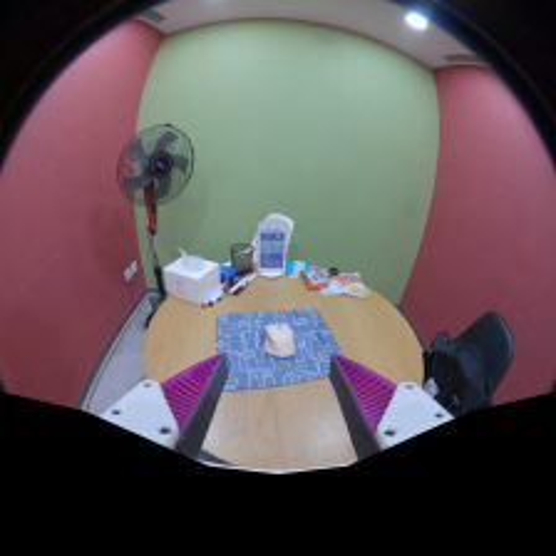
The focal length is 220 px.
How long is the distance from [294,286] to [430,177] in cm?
160.3

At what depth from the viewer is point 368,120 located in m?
1.140

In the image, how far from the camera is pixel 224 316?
58.8cm

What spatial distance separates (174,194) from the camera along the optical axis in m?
1.050

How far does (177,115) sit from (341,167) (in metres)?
1.233

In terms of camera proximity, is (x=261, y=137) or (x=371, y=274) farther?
(x=371, y=274)

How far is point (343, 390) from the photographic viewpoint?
0.368ft

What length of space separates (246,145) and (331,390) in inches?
56.33

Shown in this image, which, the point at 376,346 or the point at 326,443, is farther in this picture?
the point at 376,346

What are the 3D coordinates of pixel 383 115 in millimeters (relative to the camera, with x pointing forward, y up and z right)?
(1106, 1193, 775)

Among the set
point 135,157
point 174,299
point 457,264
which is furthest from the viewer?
point 457,264

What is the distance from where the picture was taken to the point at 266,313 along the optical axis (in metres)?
0.619

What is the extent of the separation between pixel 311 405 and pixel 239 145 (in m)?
1.461

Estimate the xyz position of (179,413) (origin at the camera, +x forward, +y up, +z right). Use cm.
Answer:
(8.0, -6.5, -4.7)

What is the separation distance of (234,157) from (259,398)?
4.583 ft

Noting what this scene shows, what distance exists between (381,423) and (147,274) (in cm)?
202.7

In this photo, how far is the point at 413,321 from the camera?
1686 millimetres

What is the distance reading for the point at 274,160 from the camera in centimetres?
130.3

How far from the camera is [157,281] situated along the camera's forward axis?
127.7 centimetres

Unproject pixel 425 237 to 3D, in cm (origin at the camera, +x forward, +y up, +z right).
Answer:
(155.7, 35.2, 128.8)

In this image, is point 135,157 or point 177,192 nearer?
point 135,157

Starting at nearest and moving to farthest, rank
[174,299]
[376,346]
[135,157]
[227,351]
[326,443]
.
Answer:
[326,443], [227,351], [376,346], [174,299], [135,157]

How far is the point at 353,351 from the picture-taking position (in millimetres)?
517
